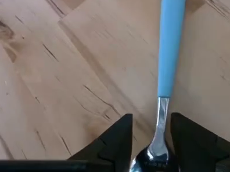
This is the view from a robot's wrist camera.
(1) What is the distance between the camera and the shiny bowl seen at (x=153, y=168) in inches?
Solution: 3.6 inches
(2) Tell me how far it is between the shiny bowl seen at (x=153, y=168) and the light blue handle seen at (x=171, y=36). (Unit: inches)
Solution: 2.8 inches
(3) Looking at this photo, what's the depth of the spot at pixel (x=115, y=56) in inches?
Solution: 4.6 inches
(4) Estimate the distance between the camera and the spot at pixel (x=79, y=102). (Unit: inches)
Solution: 4.6 inches
